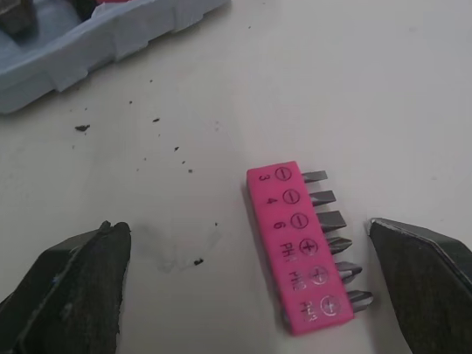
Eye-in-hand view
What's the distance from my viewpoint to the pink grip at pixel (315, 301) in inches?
3.3 inches
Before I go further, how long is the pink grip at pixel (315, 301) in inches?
1.8 inches
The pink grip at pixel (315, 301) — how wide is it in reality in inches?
0.6 inches
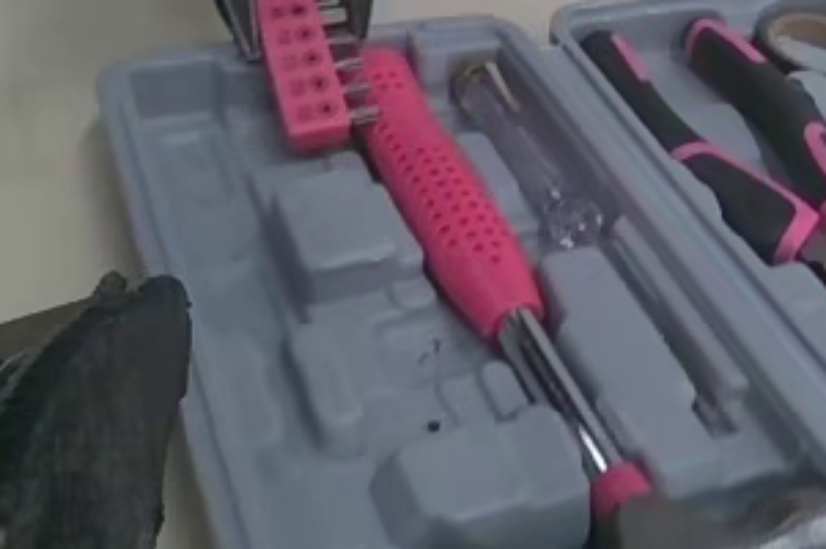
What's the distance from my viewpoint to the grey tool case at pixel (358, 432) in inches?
8.1 inches
